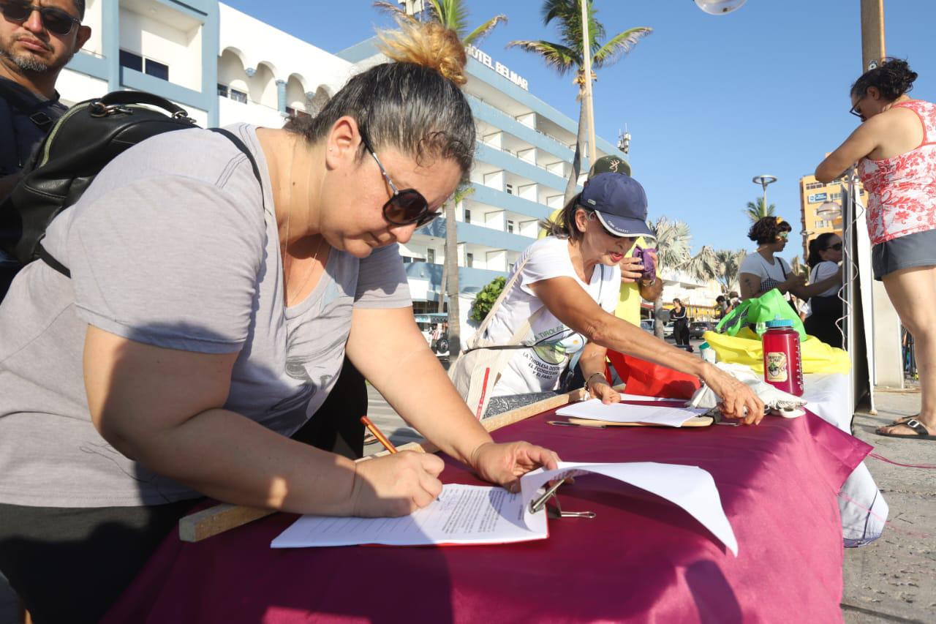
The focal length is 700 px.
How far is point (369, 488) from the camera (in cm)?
76.7
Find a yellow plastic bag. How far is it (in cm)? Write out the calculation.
Location: (755, 351)
Edge pixels: (702, 336), (850, 361)
Size in the image = √((850 − 702)² + (361 − 336)²) = 150 px
Physical size ≈ 45.7 cm
Depth = focal length × physical size ÷ size in the image = 700 × 45.7 ÷ 150 = 213.3 cm
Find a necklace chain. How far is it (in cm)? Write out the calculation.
Location: (287, 239)
Edge pixels: (294, 143), (294, 301)
Size in the image = 301 − 143 = 158 px
Physical size ≈ 22.5 cm
Depth = focal length × physical size ÷ size in the image = 700 × 22.5 ÷ 158 = 99.7 cm
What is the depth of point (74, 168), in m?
0.936
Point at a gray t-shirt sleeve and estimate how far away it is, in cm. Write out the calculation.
Location: (169, 263)
Edge pixels: (67, 241), (254, 282)
Size in the image = √((254 − 67)² + (282 − 241)²) = 191 px
Physical size ≈ 19.7 cm
Depth = focal length × physical size ÷ size in the image = 700 × 19.7 ÷ 191 = 72.2 cm
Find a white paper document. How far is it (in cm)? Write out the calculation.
Location: (510, 510)
Edge pixels: (270, 544), (716, 488)
Size in the image = √((716 − 270)² + (544 − 488)²) = 450 px
Physical size ≈ 45.7 cm
Depth = focal length × physical size ÷ size in the image = 700 × 45.7 ÷ 450 = 71.1 cm
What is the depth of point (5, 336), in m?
0.829
